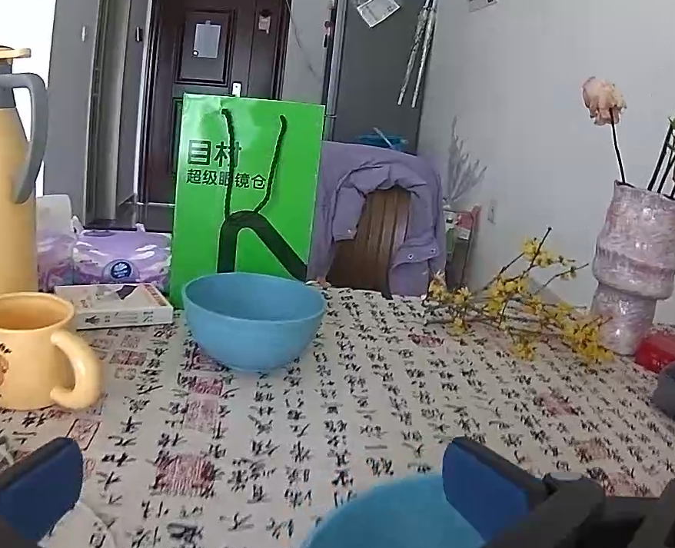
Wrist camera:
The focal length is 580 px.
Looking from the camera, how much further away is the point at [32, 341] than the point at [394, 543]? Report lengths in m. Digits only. 0.14
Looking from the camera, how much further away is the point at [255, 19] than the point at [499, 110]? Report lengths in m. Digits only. 2.40
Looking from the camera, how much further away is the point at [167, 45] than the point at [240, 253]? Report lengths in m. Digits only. 3.85
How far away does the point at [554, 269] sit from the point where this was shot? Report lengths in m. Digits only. 1.68
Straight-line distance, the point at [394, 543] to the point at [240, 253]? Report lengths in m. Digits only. 0.49
